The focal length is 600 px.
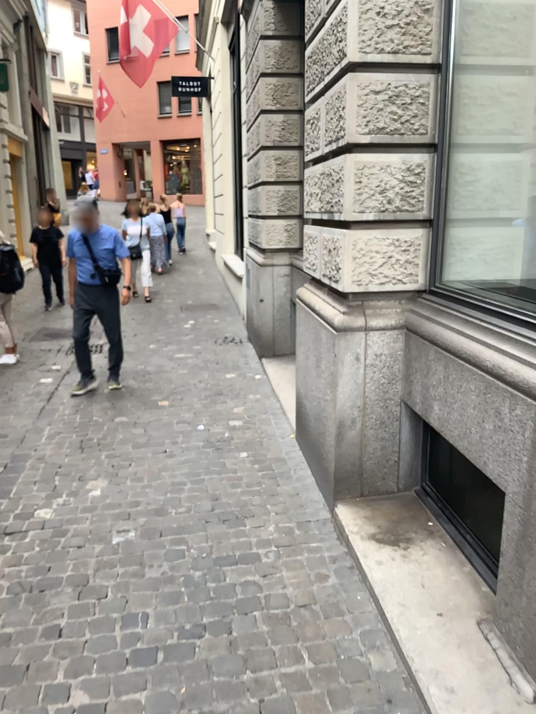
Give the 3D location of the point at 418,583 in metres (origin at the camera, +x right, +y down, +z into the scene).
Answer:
(0.57, 0.87, 2.24)

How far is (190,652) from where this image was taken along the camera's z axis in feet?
6.57

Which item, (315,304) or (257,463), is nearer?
(315,304)

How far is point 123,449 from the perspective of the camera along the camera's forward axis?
381cm

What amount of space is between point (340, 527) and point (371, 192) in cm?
149

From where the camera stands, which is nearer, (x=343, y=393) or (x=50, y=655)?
(x=50, y=655)

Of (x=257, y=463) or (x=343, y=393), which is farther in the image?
(x=257, y=463)

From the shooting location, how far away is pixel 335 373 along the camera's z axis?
2.83 meters

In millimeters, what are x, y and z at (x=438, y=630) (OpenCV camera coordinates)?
(566, 929, 1981)

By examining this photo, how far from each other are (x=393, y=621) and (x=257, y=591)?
55 centimetres

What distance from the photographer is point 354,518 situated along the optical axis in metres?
2.72

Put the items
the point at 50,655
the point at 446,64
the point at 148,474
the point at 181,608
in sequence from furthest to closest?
the point at 148,474 > the point at 446,64 > the point at 181,608 > the point at 50,655

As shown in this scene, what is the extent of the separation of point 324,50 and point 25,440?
300 cm

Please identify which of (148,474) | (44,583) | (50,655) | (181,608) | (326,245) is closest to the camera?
(50,655)

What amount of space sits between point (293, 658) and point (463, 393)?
3.49ft

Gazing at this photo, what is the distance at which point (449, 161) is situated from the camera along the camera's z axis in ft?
8.79

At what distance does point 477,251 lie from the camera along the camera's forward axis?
280 cm

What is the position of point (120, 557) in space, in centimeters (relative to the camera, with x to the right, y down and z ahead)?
(-63, 90, 258)

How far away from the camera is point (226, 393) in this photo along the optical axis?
194 inches

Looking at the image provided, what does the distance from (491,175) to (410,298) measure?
0.71 meters

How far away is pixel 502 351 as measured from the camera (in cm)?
193

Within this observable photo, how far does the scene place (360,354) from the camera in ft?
8.96

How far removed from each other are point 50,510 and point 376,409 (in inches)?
67.1
